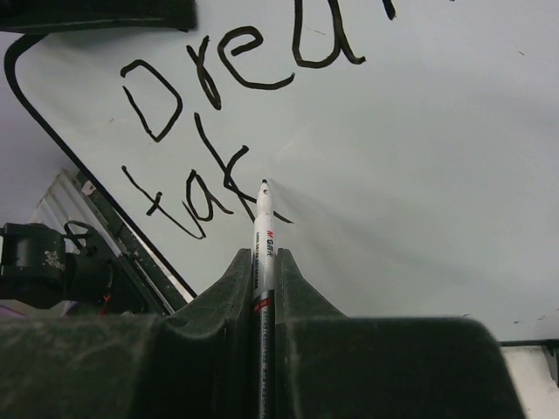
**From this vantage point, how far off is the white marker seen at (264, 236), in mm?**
The camera is 148 millimeters from the white marker seen at (264, 236).

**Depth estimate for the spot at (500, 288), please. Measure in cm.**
Depth: 21.3 centimeters.

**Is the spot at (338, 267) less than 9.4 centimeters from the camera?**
No

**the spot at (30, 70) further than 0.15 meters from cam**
Yes

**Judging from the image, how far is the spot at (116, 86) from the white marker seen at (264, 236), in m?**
I get 0.120 meters.

